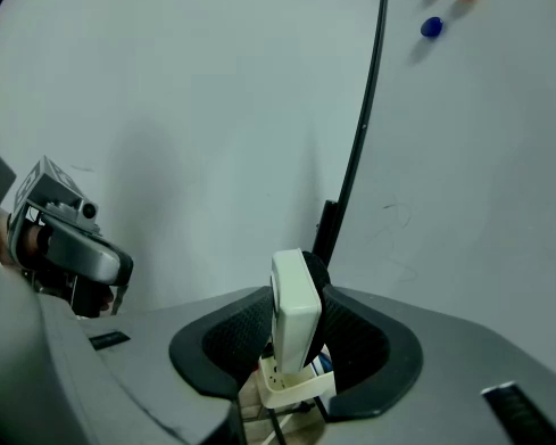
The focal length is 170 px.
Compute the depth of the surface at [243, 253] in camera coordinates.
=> 73.9 centimeters.
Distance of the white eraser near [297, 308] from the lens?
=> 9.3 centimeters.
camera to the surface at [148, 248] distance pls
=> 61.3 centimeters.
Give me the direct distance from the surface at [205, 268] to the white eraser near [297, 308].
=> 71.2 centimeters.
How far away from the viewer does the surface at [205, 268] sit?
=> 71.3 centimeters.
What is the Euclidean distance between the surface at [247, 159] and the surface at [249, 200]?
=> 15.6 centimeters.
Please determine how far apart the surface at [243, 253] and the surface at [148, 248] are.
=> 38.7 centimeters.
